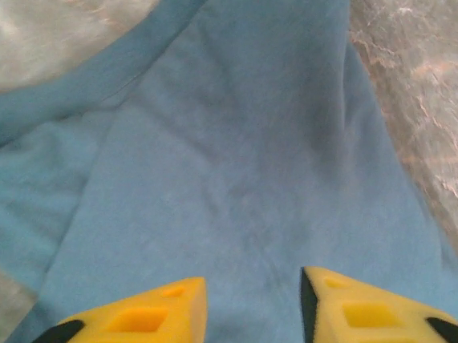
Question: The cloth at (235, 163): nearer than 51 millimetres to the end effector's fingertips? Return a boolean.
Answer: false

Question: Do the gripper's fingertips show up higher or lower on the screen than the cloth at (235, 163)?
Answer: lower

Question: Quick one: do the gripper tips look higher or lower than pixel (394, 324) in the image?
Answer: higher

